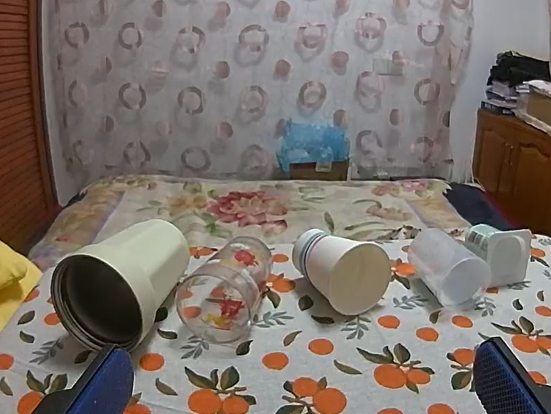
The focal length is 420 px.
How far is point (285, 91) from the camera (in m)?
2.173
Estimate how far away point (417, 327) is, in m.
0.371
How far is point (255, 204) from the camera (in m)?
1.401
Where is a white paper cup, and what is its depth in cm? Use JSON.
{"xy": [347, 271], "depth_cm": 36.9}
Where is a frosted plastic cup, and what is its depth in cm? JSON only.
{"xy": [447, 267], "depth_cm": 37.8}
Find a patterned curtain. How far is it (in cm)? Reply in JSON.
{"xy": [258, 47], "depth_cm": 206.8}
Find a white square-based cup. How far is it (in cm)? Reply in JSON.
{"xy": [502, 248], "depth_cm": 42.4}
